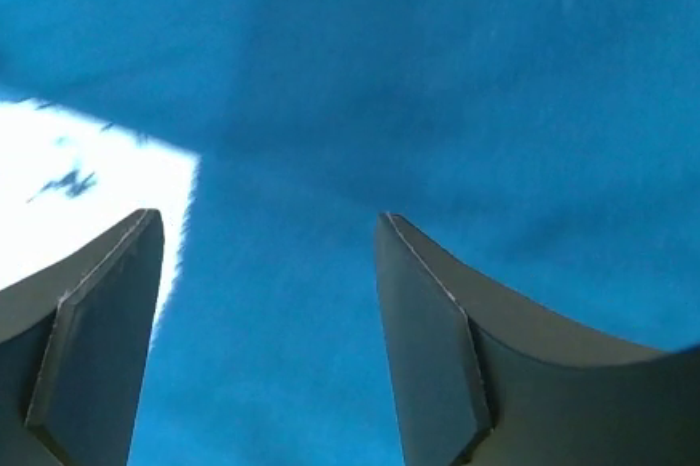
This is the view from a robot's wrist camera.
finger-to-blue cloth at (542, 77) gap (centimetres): 9.3
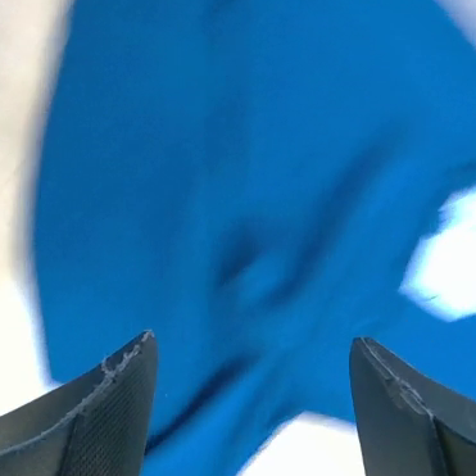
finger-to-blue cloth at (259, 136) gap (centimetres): 16.5
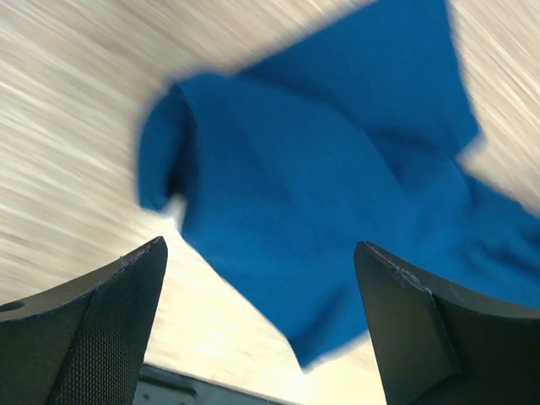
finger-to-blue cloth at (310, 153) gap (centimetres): 13.4
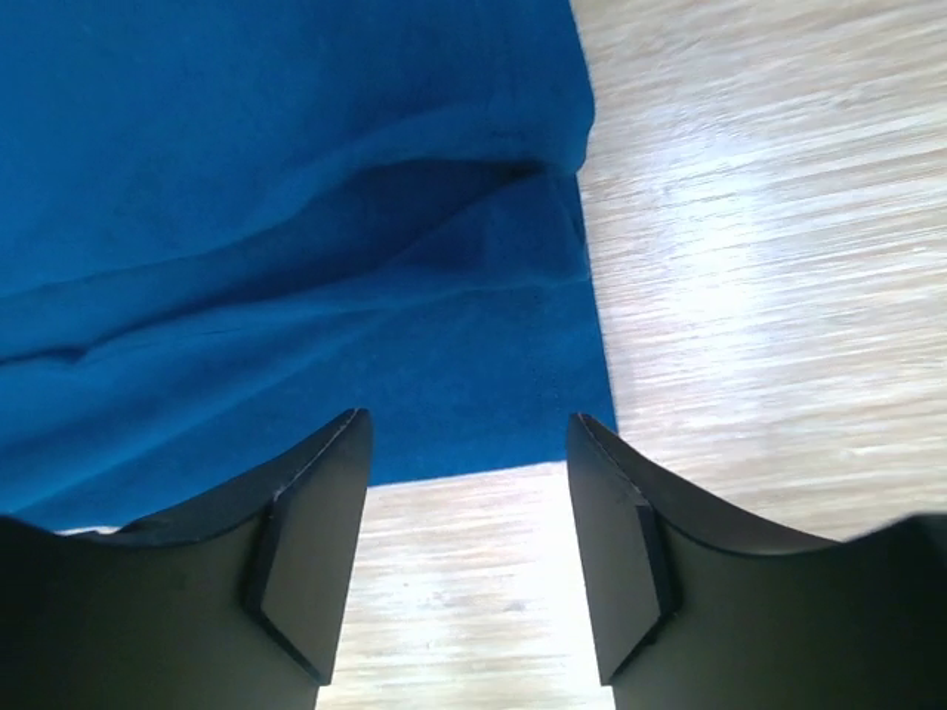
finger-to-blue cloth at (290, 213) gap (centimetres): 8.9
